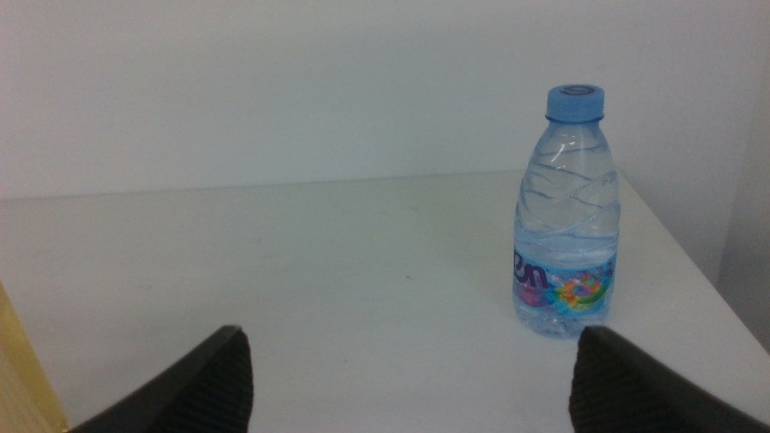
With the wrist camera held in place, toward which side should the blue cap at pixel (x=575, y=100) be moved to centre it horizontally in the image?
left
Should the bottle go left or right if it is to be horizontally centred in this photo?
left
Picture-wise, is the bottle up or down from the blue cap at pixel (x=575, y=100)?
down
